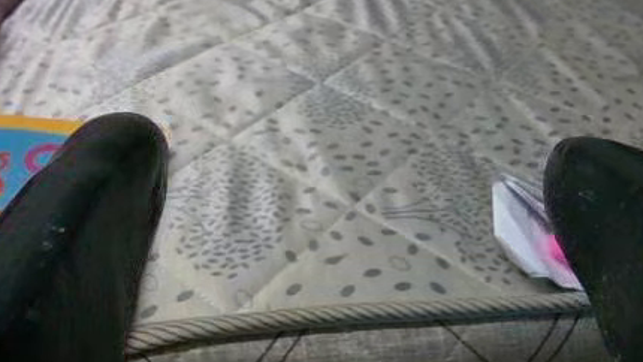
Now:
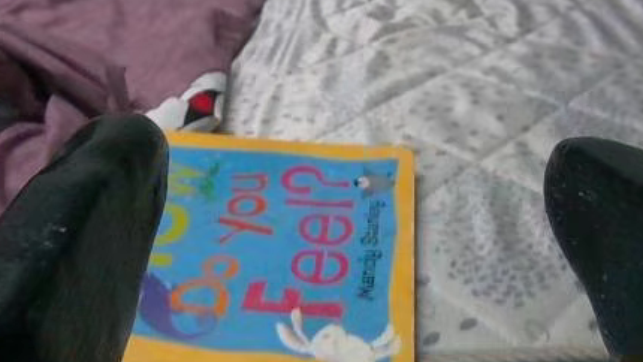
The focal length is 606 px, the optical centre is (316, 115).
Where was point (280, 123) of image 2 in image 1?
[43, 94]
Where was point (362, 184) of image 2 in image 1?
hidden
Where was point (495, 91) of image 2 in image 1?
[262, 66]
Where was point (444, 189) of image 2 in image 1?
[192, 165]
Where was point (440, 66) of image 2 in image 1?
[217, 37]
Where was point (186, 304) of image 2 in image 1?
out of view
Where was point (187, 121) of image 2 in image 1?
out of view
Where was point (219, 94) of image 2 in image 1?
out of view
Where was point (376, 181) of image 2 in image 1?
hidden
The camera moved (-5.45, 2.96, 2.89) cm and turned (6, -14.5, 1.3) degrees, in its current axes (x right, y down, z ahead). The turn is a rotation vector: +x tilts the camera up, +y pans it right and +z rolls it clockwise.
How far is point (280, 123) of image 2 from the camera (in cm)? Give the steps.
Match in image 1: (43, 94)
Lens distortion: small
Without the rotation = (43, 94) rotated by (-6, 14.5, -1.3) degrees = (212, 161)
Shift in x = 212 - 280 = -68 px
Pixels from centre = 212 - 316 = -104 px
Depth = (focal length * move right - pixels from centre * move ahead) / shift = (606 * (-5.45) - (-104) * 2.89) / (-68) = (-3302.7 - (-300.56)) / (-68) = -3002.14 / (-68) = 44.1 cm
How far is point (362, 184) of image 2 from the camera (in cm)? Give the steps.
Match in image 1: hidden, so can't triangulate
Estimated depth ≈ 33.7 cm
